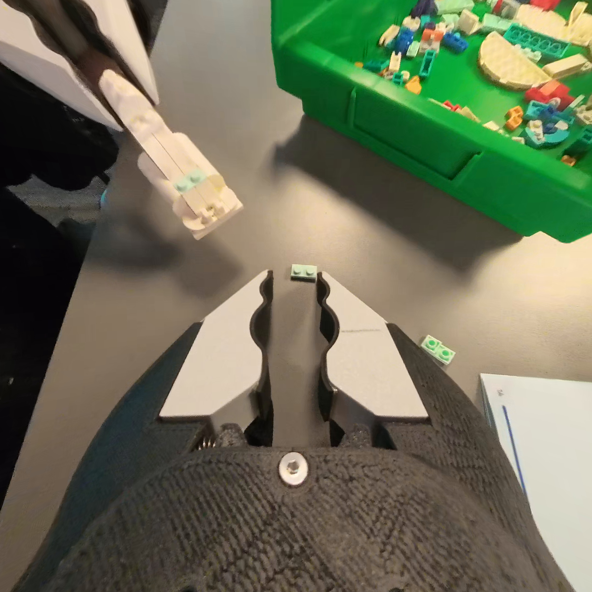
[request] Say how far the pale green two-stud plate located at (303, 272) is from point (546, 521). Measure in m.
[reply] ~0.161m
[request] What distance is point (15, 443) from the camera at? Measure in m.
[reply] ~0.184m
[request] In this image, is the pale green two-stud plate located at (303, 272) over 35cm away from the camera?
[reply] no
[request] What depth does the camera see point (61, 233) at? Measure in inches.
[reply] ~11.6in
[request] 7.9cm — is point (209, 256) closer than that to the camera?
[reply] no
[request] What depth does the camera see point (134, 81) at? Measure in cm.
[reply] ~11.8cm
